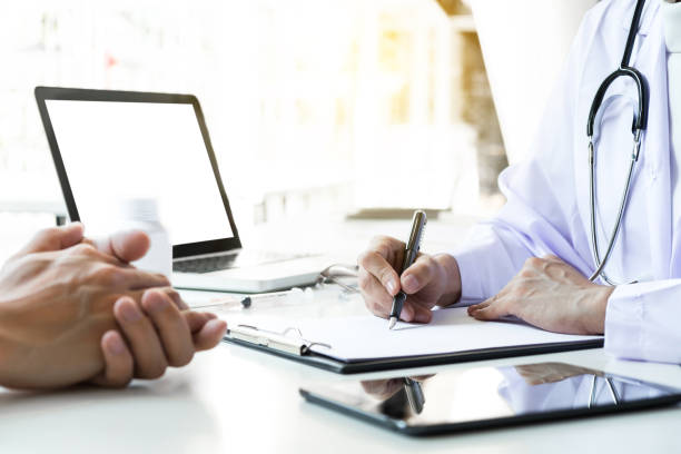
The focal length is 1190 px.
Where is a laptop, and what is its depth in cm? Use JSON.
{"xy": [165, 174], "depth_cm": 125.8}
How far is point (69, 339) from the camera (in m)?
0.743
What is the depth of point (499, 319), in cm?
96.0
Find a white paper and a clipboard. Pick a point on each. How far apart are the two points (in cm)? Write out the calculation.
White paper: at (415, 334), depth ≈ 89.8 cm
Clipboard: at (324, 362), depth ≈ 81.2 cm
Difference across the image ≈ 6.8 cm
Depth difference = 89.8 − 81.2 = 8.6 cm
Straight-line distance = √(difference across the image² + depth difference²) = √(6.8² + 8.6²) = 11.0 cm
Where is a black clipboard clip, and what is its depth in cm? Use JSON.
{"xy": [274, 339], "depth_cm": 85.4}
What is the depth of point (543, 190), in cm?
122.9
